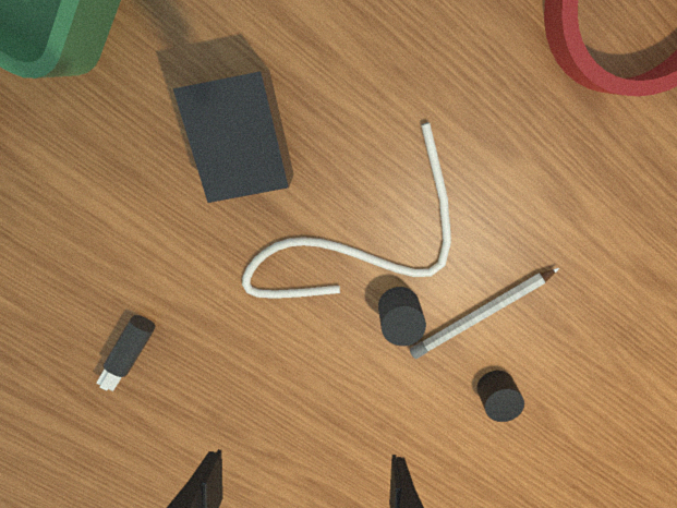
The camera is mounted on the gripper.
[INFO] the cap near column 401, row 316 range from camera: 30.3 cm.
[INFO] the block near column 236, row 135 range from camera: 26.3 cm.
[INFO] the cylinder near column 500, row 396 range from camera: 33.1 cm.
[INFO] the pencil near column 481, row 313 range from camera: 32.5 cm.
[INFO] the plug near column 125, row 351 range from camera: 32.9 cm.
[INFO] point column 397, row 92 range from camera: 28.6 cm.
